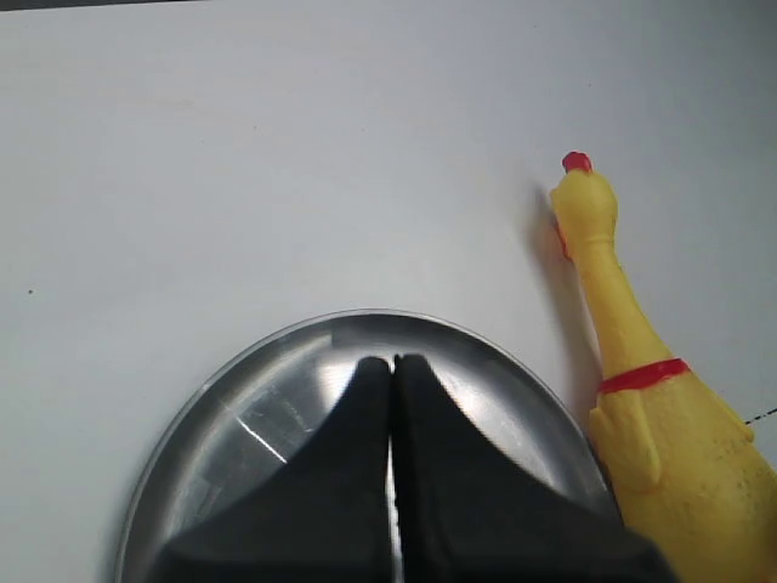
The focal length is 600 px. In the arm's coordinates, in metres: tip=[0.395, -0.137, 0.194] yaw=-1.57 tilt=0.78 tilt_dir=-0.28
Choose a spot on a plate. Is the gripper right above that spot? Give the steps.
Plate: at (256, 402)
Where the gripper would land: (277, 473)
Gap right in the image ~ -0.014 m
Gap up in the image ~ 0.035 m
Image right, in the arm's axes = (cos(yaw), sin(yaw)) = (cos(-1.57), sin(-1.57)) = (0.001, -1.000)
Image up, in the arm's axes = (-sin(yaw), cos(yaw)) = (1.000, 0.001)
Move = gap right * image right + gap up * image up = -0.014 * (0.001, -1.000) + 0.035 * (1.000, 0.001) = (0.035, 0.014) m
Goal = tip + move = (0.395, -0.137) + (0.035, 0.014) = (0.430, -0.123) m
Distance to move = sqrt(0.035**2 + 0.014**2) = 0.038 m
Lined up (within 0.02 m)? 0.038 >= 0.02, so no
